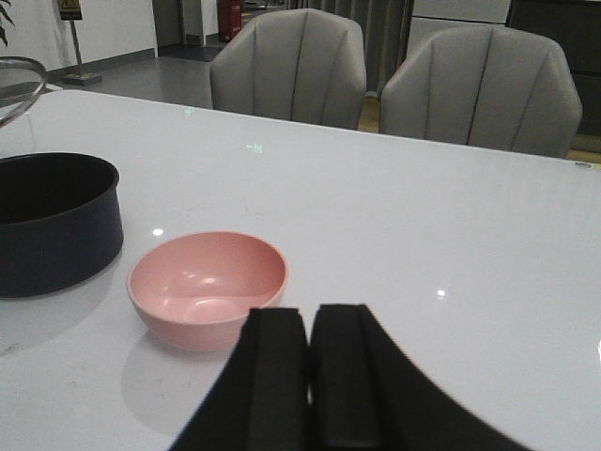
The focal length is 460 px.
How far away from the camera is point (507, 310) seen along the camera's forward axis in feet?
1.494

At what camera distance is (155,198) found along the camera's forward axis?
2.088 ft

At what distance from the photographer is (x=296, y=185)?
0.688 m

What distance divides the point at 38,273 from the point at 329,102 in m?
1.004

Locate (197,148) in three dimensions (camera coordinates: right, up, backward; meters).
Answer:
(-0.174, 0.114, -0.806)

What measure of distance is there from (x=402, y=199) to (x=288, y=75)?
83.5cm

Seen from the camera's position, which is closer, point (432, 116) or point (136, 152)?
point (136, 152)

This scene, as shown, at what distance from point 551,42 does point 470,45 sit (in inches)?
7.17

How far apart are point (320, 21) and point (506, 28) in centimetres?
49.4

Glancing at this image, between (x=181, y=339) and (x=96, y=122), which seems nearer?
(x=181, y=339)

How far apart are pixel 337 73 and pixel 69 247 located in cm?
98.2

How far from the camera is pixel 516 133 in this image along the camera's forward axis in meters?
1.146

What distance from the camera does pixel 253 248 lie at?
1.461 feet

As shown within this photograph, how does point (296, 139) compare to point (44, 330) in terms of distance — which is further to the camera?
point (296, 139)

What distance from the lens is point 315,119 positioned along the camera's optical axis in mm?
1363

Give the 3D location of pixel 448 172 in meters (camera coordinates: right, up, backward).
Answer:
(0.243, 0.068, -0.748)

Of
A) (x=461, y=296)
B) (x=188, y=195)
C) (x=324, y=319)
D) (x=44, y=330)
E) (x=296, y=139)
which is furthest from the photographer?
(x=296, y=139)

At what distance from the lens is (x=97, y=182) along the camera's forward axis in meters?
0.559

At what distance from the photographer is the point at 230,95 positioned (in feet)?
4.447

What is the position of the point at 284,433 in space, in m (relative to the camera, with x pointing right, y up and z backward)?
(-0.002, -0.033, -0.071)

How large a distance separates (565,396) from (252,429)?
15.10 inches

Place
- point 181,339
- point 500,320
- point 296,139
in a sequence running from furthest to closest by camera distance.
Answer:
point 296,139, point 500,320, point 181,339

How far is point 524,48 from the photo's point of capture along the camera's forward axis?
1.135 meters
